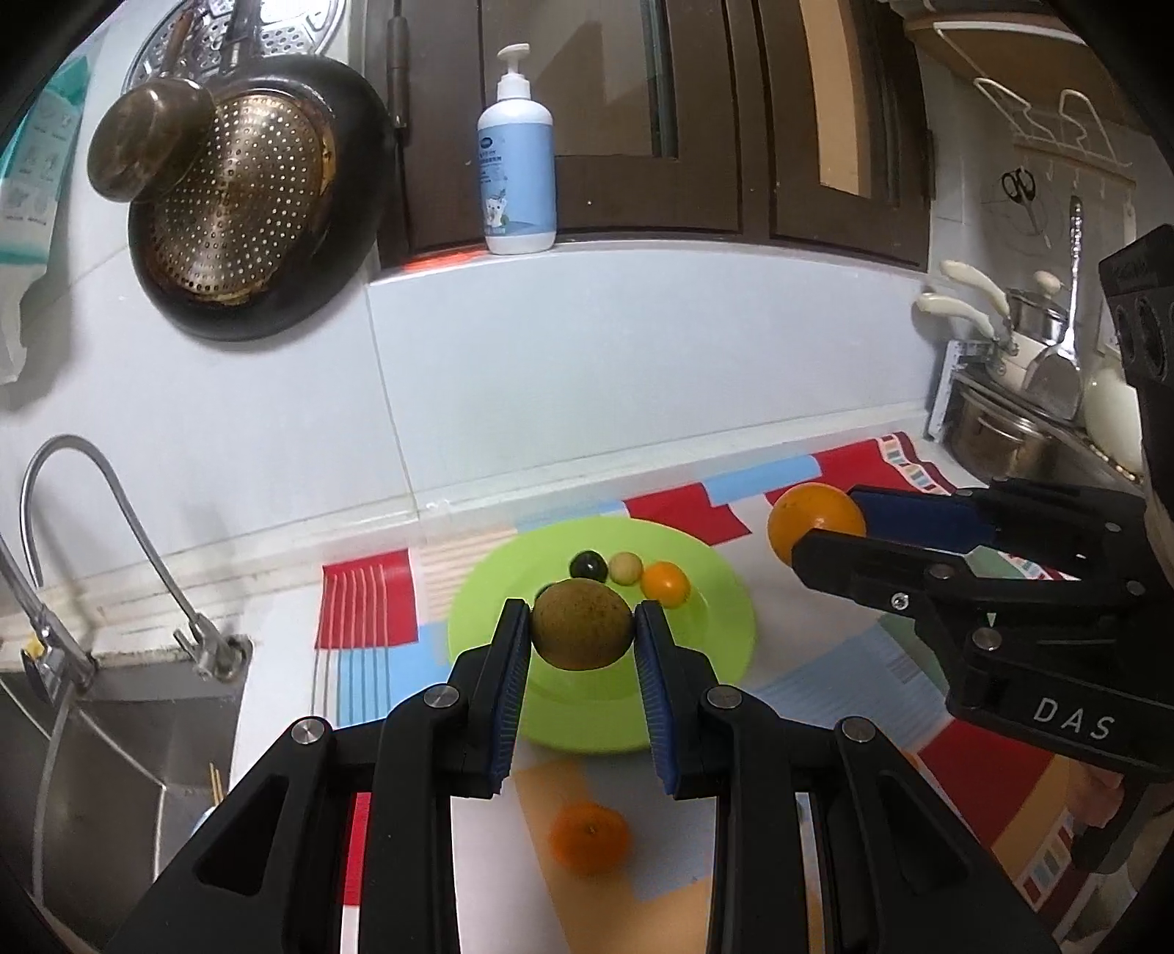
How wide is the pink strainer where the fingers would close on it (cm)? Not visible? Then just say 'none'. none
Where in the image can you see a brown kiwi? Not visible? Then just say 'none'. 582,622
